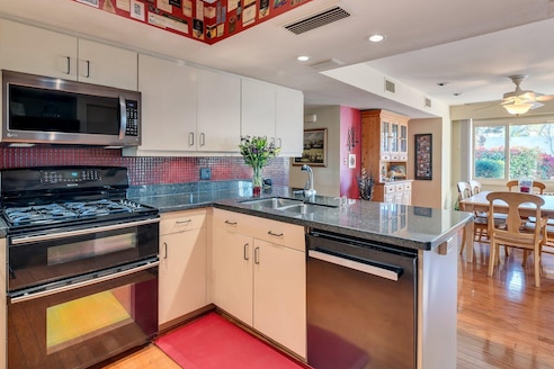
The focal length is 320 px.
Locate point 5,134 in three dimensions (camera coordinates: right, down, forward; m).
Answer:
(-1.60, -0.30, 1.89)

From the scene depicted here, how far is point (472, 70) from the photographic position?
391 cm

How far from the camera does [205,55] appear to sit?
2600 millimetres

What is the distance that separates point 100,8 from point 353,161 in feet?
14.3

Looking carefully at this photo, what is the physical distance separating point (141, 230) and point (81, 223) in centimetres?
37

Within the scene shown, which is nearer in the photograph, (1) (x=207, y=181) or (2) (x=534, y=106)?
(1) (x=207, y=181)

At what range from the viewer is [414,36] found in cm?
209

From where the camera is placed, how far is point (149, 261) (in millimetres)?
2238

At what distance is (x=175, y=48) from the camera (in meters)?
2.46

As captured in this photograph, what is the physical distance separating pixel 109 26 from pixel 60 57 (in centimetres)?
40

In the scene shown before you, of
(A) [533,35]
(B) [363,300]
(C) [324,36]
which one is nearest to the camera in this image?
(B) [363,300]

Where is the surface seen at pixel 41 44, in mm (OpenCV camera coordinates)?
(-1495, -894, 2004)

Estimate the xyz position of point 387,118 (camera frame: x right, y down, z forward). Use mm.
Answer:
(2055, -1224, 5719)

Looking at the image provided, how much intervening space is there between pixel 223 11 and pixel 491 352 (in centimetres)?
306

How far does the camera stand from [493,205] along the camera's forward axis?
3890 millimetres

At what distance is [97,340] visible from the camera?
2.03 meters

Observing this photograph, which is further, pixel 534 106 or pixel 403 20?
pixel 534 106

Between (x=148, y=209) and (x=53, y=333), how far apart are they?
0.85m

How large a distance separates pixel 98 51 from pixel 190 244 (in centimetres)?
157

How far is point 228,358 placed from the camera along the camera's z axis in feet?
7.13

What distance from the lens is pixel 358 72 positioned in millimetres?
3660

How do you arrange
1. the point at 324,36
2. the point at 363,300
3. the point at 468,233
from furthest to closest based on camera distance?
the point at 468,233, the point at 324,36, the point at 363,300

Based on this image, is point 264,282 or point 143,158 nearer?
point 264,282
